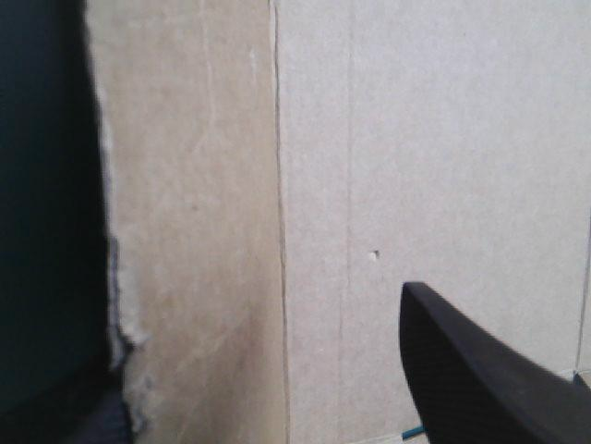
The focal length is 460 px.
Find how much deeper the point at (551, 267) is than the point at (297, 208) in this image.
0.070 meters.
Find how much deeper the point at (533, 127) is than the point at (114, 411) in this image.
0.155 meters.
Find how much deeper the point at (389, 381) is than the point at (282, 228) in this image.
0.036 meters.
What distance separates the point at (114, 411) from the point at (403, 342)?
0.071 meters.
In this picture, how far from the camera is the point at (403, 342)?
0.115 meters.
